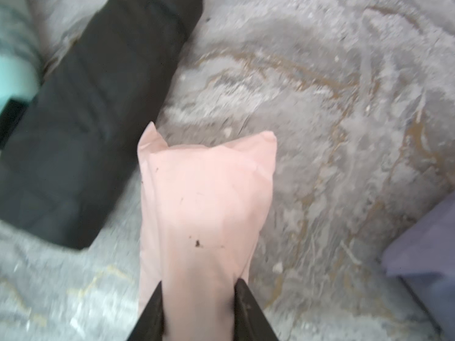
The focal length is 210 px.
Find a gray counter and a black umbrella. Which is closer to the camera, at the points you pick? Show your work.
Gray counter: at (333, 89), depth ≈ 13.9 cm
Black umbrella: at (86, 121), depth ≈ 10.4 cm
Compare the depths: 10.4 < 13.9
Closer: black umbrella
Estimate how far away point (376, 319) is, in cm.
12.5
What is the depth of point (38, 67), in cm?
13.4
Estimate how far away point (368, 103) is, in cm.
13.7
